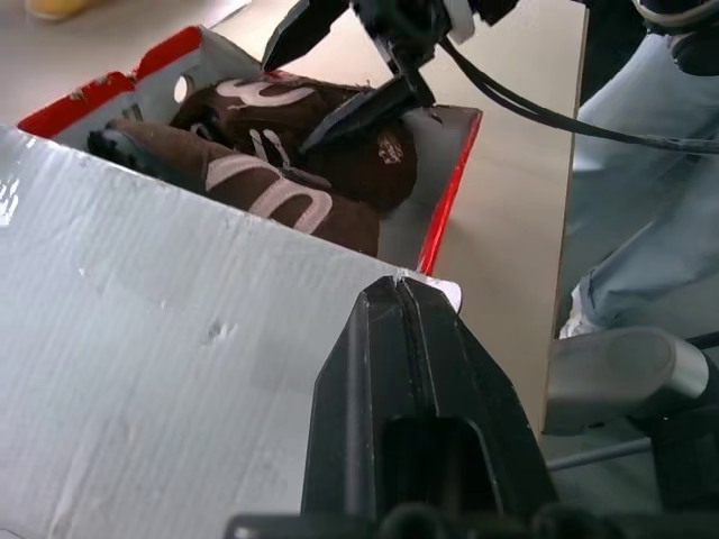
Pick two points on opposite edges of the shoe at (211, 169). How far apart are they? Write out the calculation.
Actual span ≈ 12.9 cm
Edges: (103, 129), (378, 232)
Span in the image = √((378 - 103)² + (232 - 129)²) = 294 px
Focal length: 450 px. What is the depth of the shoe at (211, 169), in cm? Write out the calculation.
Distance = focal length · actual span / span in the image = 450 · 12.9 / 294 = 19.7 cm
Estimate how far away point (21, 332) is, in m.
0.136
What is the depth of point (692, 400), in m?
0.354
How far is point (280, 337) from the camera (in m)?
0.128
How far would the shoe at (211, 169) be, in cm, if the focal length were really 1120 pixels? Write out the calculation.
Distance = focal length · actual span / span in the image = 1120 · 12.9 / 294 = 49.1 cm
